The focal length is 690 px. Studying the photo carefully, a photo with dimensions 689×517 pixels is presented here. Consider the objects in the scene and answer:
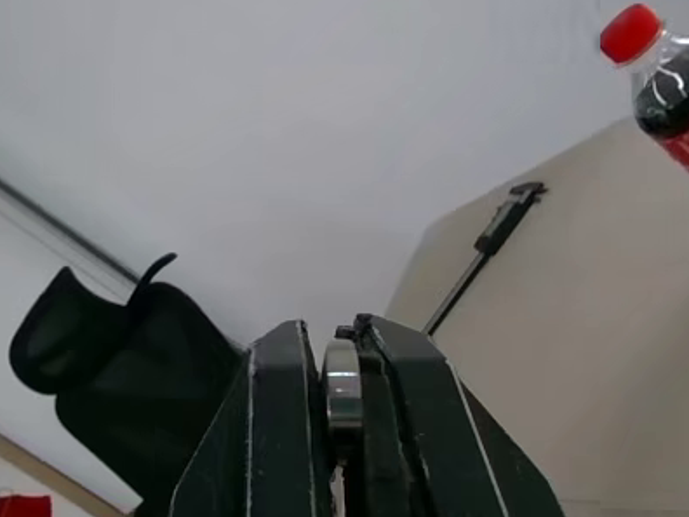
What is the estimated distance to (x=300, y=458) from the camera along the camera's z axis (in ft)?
0.218

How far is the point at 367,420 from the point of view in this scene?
0.075 m

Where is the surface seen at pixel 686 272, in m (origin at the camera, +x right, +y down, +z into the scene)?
(0.207, 0.008, 0.449)

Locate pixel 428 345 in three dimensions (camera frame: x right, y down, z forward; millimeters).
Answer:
(10, 10, 86)

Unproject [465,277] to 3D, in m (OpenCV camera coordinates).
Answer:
(0.117, 0.018, 0.701)

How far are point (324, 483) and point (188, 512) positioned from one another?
13 mm

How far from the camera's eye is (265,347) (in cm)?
8.5

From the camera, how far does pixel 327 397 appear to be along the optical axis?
77mm

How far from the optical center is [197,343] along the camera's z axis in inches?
42.98

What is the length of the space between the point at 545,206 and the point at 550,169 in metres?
0.059

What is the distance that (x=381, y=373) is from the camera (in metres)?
0.083

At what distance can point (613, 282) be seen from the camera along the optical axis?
501 millimetres

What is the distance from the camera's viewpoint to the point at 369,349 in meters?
0.089

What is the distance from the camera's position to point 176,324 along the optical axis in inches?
42.98
